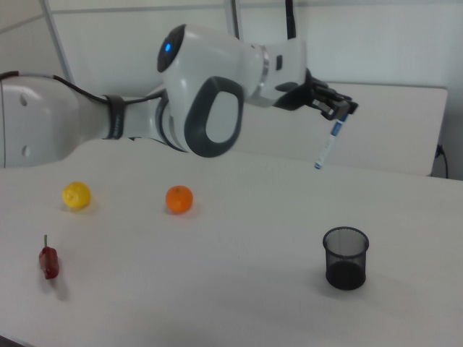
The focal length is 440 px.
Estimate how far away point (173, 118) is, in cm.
61.0
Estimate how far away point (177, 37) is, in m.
0.572
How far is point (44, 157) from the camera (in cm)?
50.5
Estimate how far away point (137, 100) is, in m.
0.664
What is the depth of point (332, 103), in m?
0.700
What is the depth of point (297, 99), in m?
0.682
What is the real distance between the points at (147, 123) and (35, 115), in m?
0.216
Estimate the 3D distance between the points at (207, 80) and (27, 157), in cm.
24.3
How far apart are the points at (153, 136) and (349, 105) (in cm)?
33.7
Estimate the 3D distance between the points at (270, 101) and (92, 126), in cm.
26.1
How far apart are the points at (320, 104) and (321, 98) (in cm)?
1.0
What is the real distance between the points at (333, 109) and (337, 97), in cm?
5.4
